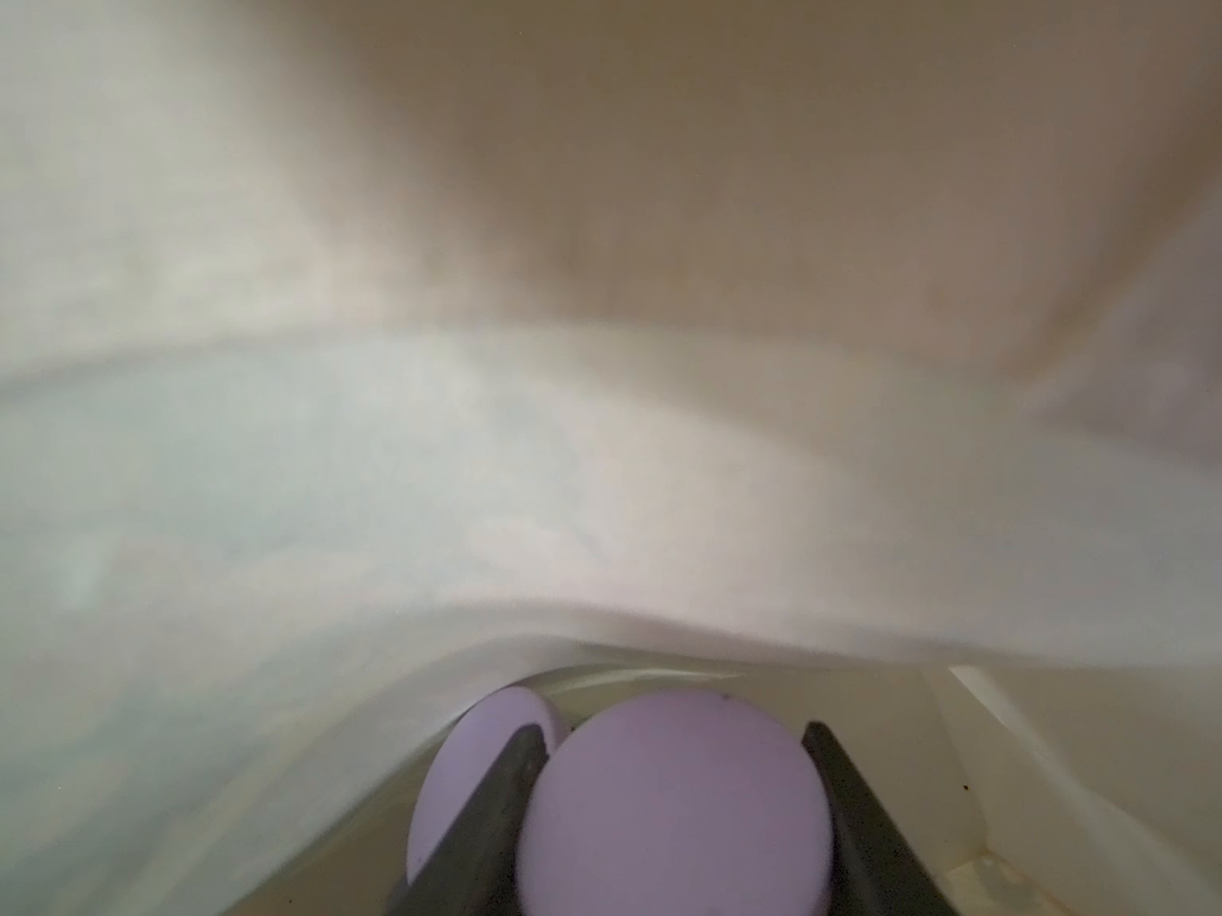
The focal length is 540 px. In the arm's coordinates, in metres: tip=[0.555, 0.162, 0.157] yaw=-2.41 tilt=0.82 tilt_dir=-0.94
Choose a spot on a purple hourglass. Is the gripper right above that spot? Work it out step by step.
Purple hourglass: at (674, 827)
Where the gripper would land: (680, 770)
Gap right in the picture ≈ -0.003 m
Gap up in the picture ≈ -0.002 m
Picture right, in the arm's axes = (cos(yaw), sin(yaw)) = (cos(-2.41), sin(-2.41)) = (-0.744, -0.668)
Picture up, in the arm's axes = (-sin(yaw), cos(yaw)) = (0.668, -0.744)
Move = gap right × picture right + gap up × picture up = -0.003 × (-0.744, -0.668) + (-0.002) × (0.668, -0.744) = (0.001, 0.003) m
Goal = tip + move = (0.555, 0.162) + (0.001, 0.003) = (0.556, 0.165) m
Length of the move = √(0.001² + 0.003²) = 0.003 m
Lined up (within 0.02 m)? 0.003 < 0.02, so yes
